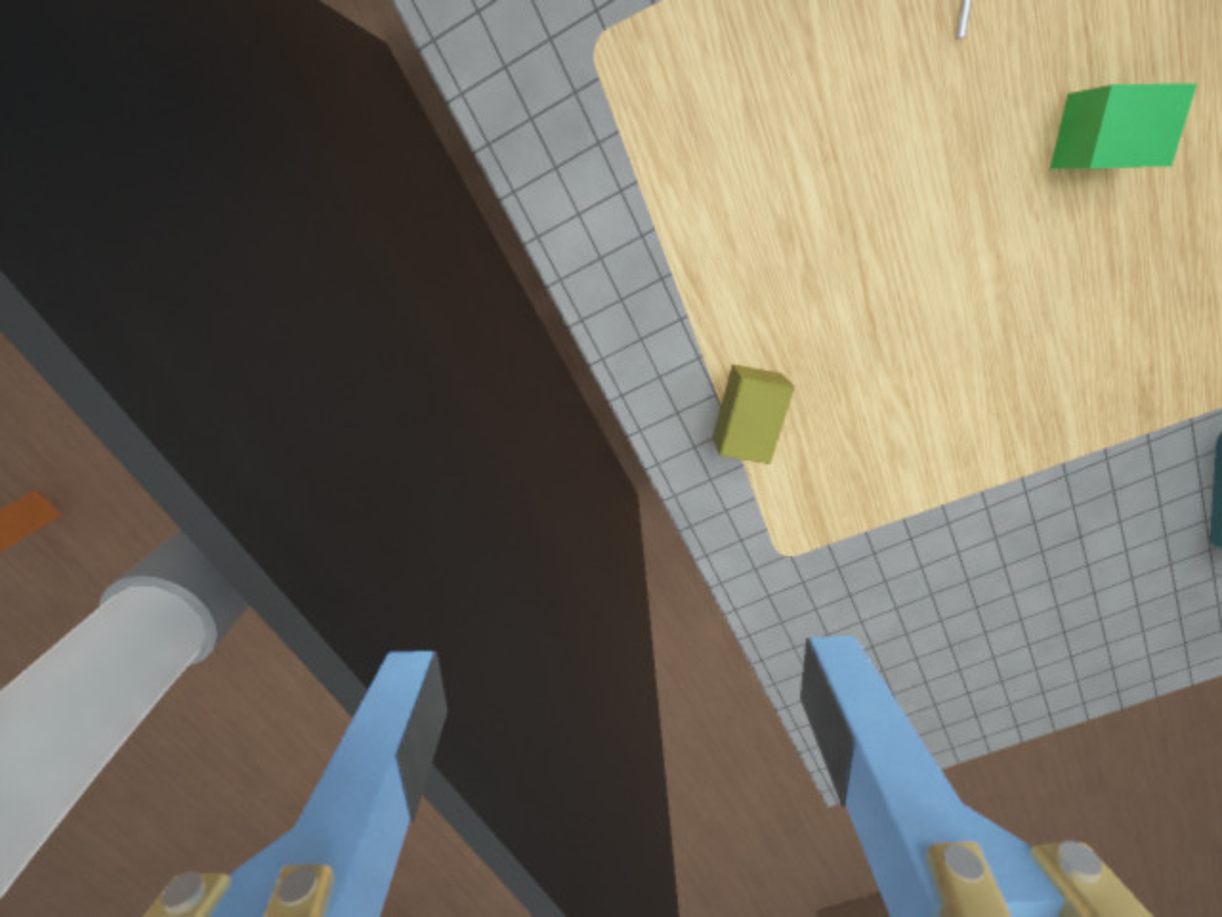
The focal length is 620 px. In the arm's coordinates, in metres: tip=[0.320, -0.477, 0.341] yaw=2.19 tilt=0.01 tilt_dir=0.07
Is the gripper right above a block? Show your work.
Block: at (753, 413)
Spot straight below the gripper: (612, 335)
Offset right in the image ≈ 0.092 m
Offset up in the image ≈ -0.047 m
Image right, in the arm's axes = (cos(yaw), sin(yaw)) = (cos(2.19), sin(2.19)) = (-0.580, 0.814)
Image up, in the arm's axes = (-sin(yaw), cos(yaw)) = (-0.814, -0.580)
Move = offset right × image right + offset up × image up = 0.092 × (-0.580, 0.814) + (-0.047) × (-0.814, -0.580) = (-0.015, 0.102) m
Target = tip + move = (0.320, -0.477) + (-0.015, 0.102) = (0.305, -0.375) m
Length of the move = √((-0.015)² + 0.102²) = 0.103 m
Lined up (within 0.02 m)? 0.103 ≥ 0.02, so no
